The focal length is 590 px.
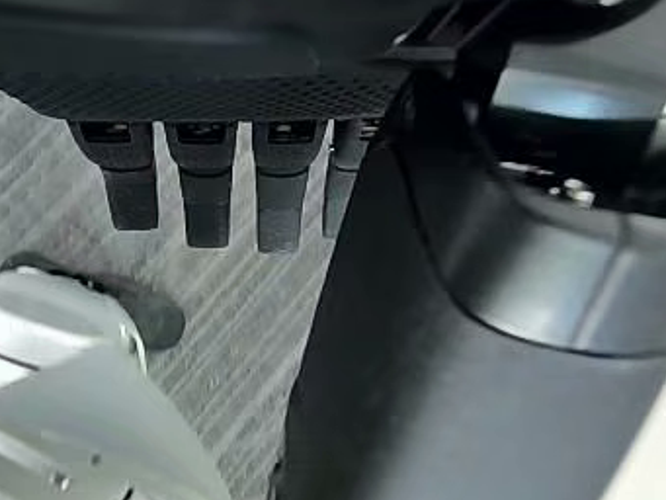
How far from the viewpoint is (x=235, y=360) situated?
62.0 cm

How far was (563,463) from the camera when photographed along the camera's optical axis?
6.6 cm

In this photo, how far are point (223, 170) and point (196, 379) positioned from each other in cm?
48.9

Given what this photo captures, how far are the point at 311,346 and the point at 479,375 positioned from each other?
0.074ft

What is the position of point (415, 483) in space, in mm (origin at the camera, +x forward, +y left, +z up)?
(66, -8, -25)

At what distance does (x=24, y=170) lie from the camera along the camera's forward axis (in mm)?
507

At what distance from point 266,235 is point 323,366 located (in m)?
0.123

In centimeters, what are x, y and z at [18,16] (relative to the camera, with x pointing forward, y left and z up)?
(5.2, 3.0, 2.2)

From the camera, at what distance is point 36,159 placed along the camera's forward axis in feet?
1.674

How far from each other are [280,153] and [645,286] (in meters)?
0.101

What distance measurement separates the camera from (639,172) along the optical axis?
6.5 cm

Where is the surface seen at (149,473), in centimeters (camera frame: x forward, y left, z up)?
(15.3, 4.9, -5.9)

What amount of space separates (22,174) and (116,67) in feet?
1.702

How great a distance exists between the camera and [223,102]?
0.089 meters

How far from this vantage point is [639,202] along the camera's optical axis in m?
0.065

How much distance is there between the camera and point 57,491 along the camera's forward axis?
0.425 ft

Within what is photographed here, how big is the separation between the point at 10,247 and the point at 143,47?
53.1 centimetres

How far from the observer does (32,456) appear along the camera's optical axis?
13.5 centimetres
